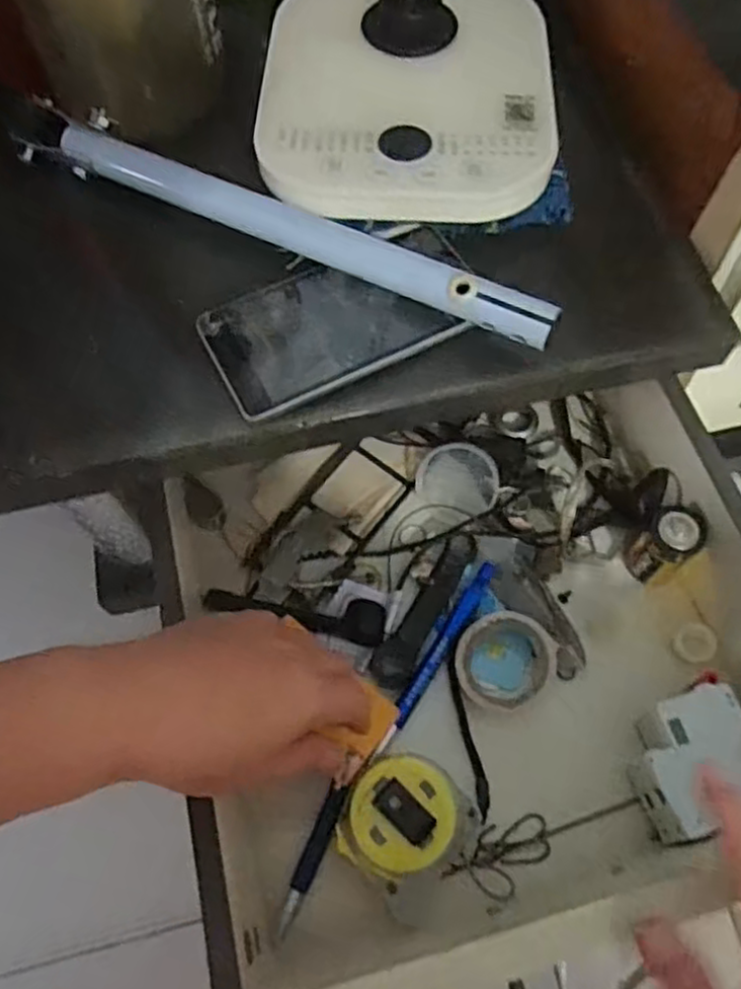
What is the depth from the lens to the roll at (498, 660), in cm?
42.2
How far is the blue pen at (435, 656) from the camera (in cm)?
43.2
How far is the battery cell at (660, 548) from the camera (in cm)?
43.2
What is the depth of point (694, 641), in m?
0.428
